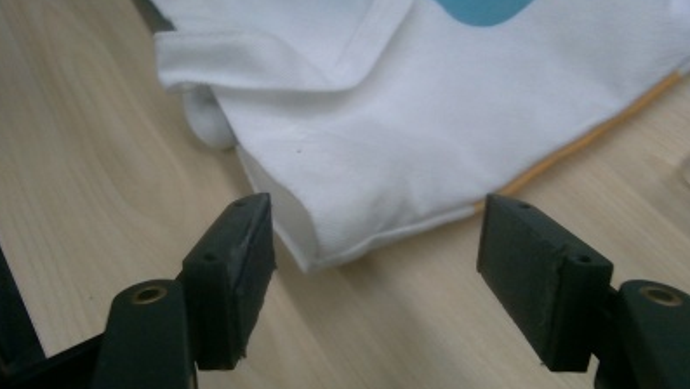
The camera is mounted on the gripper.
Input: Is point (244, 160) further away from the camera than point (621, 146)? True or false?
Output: False.
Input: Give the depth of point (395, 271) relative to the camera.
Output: 151 mm.
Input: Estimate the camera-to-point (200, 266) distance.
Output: 66 mm.
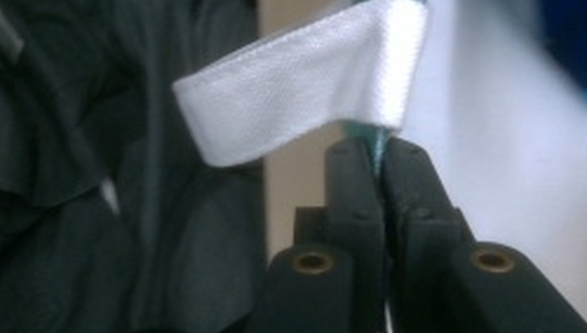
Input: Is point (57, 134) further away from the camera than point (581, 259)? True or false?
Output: True.
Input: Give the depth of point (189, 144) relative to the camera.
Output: 405 mm.
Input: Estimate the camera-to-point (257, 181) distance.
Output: 403 mm.
